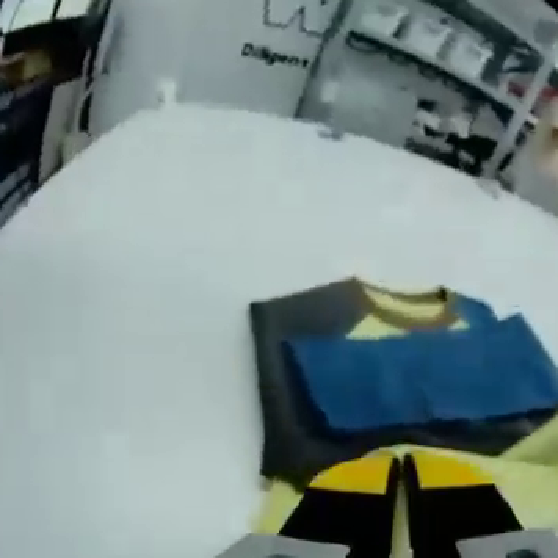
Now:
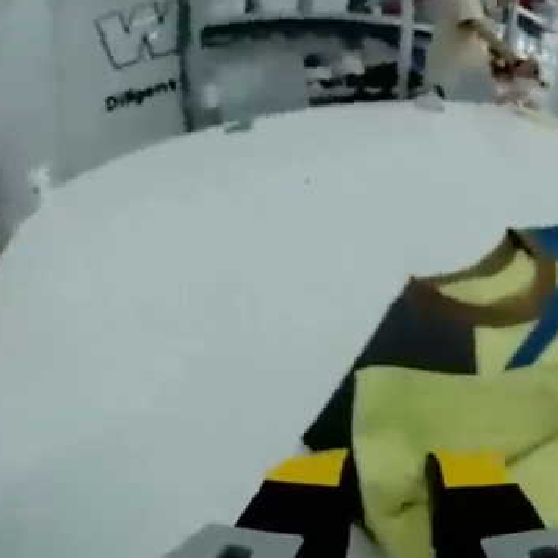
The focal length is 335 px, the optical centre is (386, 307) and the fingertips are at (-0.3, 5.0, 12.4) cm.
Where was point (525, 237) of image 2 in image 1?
[449, 296]
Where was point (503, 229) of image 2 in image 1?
[444, 288]
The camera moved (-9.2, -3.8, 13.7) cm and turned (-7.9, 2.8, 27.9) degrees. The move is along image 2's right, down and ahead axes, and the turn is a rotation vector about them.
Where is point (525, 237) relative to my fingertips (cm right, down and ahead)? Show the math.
In image 1: (449, 296)
Lens distortion: too large to triangulate
Depth ≈ 27.2 cm
Right of the camera ≈ 12.3 cm
Down from the camera ≈ -6.2 cm
From the fingertips = (right, down, depth) − fingertips = (12.3, -6.2, 27.2) − (-0.3, 5.0, 12.4) = (12.6, -11.2, 14.8) cm
Between the fingers? no
